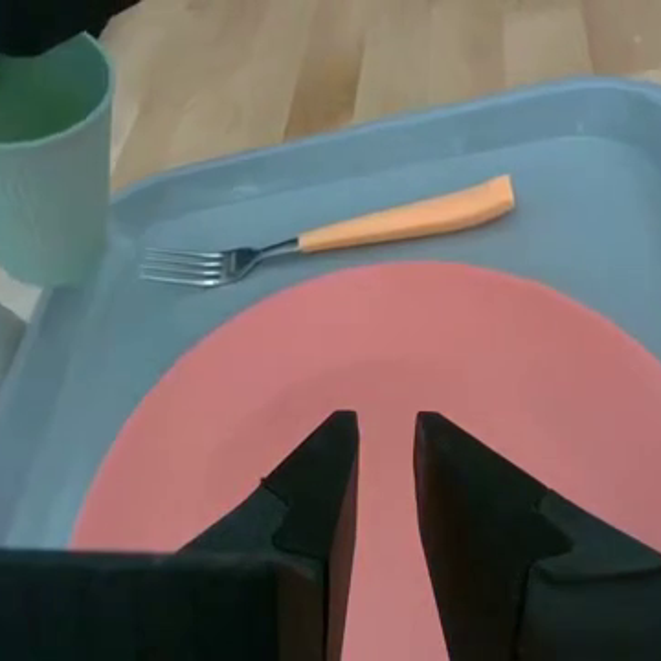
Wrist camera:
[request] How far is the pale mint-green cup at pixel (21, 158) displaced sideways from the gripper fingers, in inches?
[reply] 4.9in left
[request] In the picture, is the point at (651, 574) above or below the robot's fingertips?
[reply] below
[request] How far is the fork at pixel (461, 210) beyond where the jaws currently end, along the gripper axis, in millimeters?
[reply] around 197mm
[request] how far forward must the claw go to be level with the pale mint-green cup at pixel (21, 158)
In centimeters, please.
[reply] around 13.0cm
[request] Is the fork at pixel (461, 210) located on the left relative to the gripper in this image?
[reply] nope
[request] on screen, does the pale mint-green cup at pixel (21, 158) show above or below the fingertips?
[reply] above
